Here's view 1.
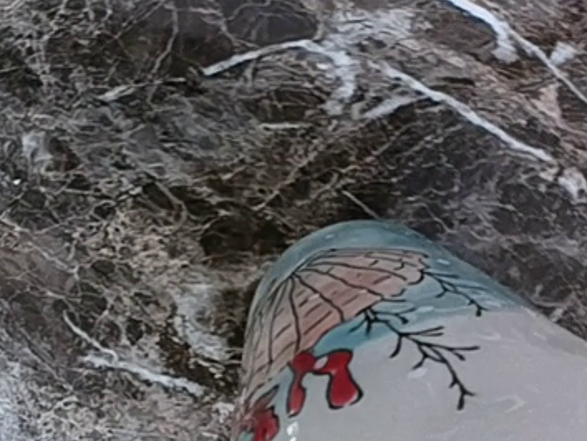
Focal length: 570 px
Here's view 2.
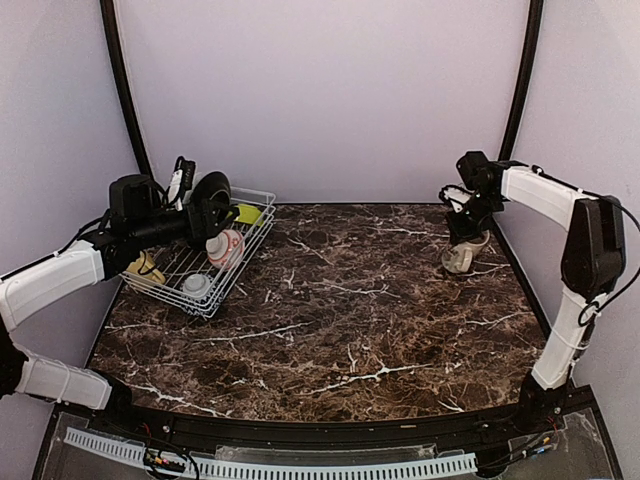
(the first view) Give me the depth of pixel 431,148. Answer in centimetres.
21.6 cm or so.
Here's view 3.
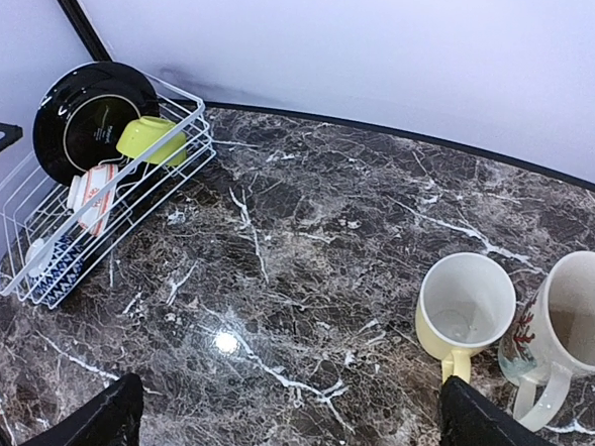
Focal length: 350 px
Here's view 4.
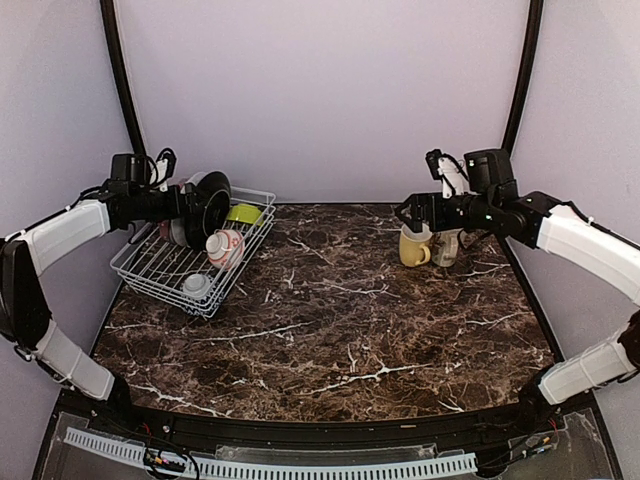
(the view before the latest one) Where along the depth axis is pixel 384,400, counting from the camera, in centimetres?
I'd estimate 30.4 cm.
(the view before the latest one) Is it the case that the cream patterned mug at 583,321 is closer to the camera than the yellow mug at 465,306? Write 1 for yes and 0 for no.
1
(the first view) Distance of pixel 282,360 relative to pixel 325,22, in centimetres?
It's about 14.6 cm.
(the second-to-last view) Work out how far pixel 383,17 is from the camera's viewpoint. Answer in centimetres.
37.9 cm or so.
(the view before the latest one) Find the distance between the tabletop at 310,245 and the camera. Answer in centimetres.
42.1 cm from the camera.
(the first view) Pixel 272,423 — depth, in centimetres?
It's 8.8 cm away.
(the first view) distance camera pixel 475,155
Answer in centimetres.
Roughly 21.8 cm.
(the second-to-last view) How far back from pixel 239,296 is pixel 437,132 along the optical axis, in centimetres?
8.4 cm, approximately.
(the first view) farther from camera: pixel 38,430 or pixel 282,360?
Pixel 38,430 is the farther one.
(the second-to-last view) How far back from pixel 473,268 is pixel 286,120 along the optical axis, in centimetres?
About 29.3 cm.
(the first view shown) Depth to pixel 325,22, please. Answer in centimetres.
Estimated at 20.9 cm.
